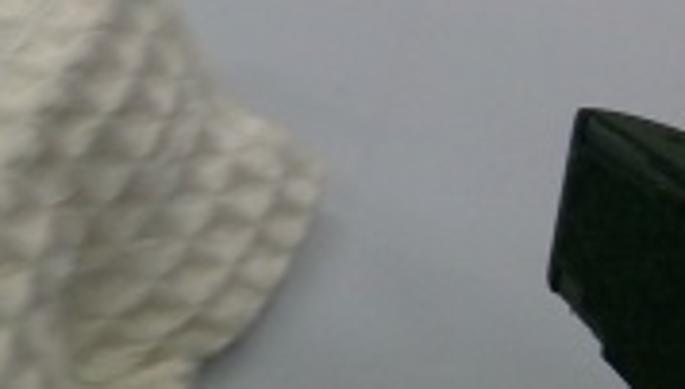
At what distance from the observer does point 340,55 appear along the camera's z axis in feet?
0.798

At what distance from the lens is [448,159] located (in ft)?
0.724

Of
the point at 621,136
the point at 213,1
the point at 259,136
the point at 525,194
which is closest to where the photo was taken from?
the point at 621,136

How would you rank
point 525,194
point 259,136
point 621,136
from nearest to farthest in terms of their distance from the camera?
point 621,136, point 259,136, point 525,194

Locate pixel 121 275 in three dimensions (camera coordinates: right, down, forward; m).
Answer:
(-0.043, 0.016, 0.162)

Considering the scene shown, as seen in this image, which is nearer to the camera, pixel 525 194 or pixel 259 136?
pixel 259 136

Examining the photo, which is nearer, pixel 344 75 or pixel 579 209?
pixel 579 209

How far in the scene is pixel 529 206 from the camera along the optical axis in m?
0.213

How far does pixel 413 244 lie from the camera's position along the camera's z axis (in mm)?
202

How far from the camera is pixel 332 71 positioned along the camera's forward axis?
239 mm

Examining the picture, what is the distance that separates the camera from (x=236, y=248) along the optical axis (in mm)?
177

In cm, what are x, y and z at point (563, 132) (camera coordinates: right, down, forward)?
(5.5, -1.7, 23.0)

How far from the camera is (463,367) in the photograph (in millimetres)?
183

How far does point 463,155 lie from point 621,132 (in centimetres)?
12.4

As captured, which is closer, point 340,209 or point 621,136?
point 621,136

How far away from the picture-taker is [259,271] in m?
0.181

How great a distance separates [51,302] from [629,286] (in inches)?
3.77

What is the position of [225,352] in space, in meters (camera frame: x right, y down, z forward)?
(-0.025, 0.033, 0.178)

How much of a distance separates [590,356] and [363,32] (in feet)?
0.361

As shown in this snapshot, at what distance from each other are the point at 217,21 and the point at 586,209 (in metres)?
0.171

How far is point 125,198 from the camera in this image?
6.29 inches

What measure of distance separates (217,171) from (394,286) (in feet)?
0.155
